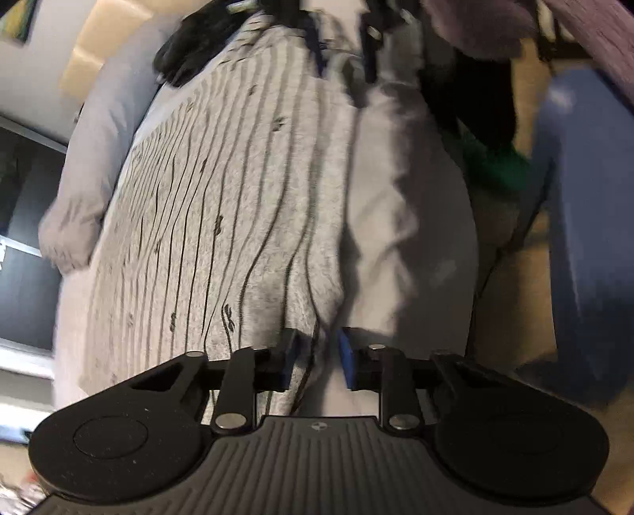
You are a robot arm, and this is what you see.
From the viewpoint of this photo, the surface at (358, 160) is 19.1 centimeters away.
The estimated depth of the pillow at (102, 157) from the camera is 62.9 centimeters.
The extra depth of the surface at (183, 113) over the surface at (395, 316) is 31.1 centimeters.
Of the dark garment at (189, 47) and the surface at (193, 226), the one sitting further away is the dark garment at (189, 47).
